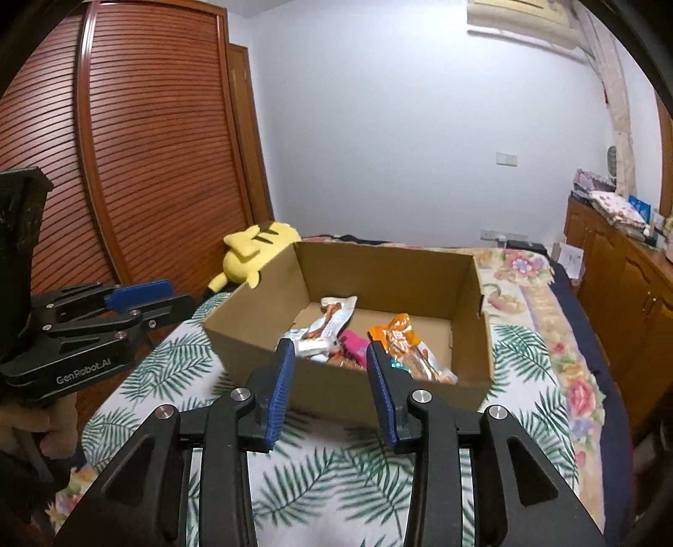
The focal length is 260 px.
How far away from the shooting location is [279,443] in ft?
0.84

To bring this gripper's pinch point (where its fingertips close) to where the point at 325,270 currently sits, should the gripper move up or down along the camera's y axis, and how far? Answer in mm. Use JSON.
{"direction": "up", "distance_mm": 51}

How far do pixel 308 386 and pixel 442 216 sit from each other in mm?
1911

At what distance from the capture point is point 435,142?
155.3 cm

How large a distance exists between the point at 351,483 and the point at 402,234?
1991mm

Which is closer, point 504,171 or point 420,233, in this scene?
point 504,171

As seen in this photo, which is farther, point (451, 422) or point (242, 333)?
point (242, 333)

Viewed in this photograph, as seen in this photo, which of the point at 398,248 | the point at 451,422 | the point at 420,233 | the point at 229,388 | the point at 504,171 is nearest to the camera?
the point at 451,422

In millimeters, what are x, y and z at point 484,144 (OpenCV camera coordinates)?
(1100, -956, 1416)

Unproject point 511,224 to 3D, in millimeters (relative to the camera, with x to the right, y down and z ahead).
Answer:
(1422, -424, 1626)

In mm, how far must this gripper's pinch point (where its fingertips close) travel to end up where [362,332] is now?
292

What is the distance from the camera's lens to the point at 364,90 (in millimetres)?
1511

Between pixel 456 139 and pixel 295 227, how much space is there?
1580 millimetres

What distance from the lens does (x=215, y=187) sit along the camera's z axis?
984 mm

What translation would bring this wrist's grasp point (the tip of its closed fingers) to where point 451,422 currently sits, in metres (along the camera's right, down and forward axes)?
(0.037, 0.008, -0.064)

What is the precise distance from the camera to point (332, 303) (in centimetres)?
45.0

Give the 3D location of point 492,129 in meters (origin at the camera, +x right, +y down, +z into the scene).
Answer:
(1.148, -1.050, 1.334)

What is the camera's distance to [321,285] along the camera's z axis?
0.47 meters

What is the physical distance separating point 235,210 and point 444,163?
1.45 meters

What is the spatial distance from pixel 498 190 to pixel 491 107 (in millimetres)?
635

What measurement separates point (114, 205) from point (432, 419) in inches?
35.13

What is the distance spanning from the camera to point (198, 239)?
93.0cm

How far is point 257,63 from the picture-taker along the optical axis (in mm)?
1584

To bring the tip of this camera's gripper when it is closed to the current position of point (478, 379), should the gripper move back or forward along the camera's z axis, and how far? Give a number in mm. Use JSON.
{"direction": "forward", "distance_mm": 67}

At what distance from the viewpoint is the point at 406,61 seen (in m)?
1.28

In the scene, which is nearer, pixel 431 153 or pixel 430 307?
pixel 430 307

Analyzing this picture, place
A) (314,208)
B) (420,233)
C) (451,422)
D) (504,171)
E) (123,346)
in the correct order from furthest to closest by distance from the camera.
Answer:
(314,208), (420,233), (504,171), (123,346), (451,422)
